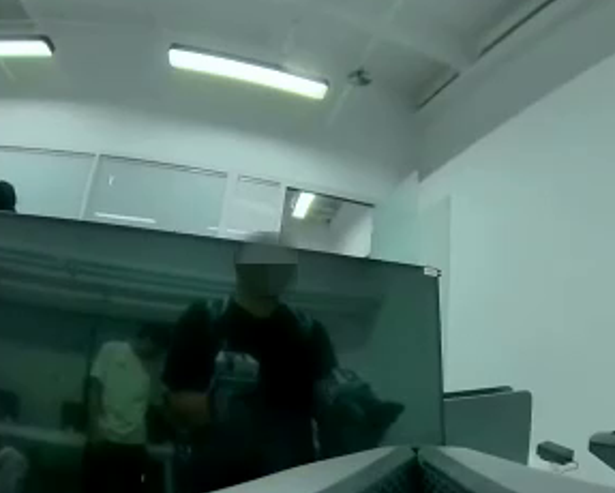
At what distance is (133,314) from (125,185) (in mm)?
3338

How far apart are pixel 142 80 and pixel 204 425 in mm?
3982

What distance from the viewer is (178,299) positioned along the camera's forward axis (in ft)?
1.216

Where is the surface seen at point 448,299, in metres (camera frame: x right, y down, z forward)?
(1.093, 0.405, 2.343)

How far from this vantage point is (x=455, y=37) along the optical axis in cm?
294.7

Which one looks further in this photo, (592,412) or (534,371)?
(534,371)

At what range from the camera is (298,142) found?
359.8 centimetres

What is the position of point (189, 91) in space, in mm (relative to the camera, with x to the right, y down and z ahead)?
(-1301, -1632, 3461)

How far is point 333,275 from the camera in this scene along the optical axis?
0.404 m

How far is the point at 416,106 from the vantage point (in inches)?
157.33

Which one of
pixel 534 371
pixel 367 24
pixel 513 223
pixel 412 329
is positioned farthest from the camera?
pixel 367 24

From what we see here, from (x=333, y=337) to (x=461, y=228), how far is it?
2.317 m

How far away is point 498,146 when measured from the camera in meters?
2.097

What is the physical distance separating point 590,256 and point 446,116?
8.824 ft

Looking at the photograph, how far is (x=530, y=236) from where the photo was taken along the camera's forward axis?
1655mm

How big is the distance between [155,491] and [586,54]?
3.109m

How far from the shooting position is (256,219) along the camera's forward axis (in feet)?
11.035

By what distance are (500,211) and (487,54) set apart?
1958mm

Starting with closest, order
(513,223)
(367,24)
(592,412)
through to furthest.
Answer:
(592,412) < (513,223) < (367,24)

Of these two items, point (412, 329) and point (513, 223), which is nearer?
point (412, 329)

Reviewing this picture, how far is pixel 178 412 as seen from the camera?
33.5 cm

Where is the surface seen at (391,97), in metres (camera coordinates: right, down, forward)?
(0.968, -1.933, 3.941)

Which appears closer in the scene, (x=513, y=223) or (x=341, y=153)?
(x=513, y=223)
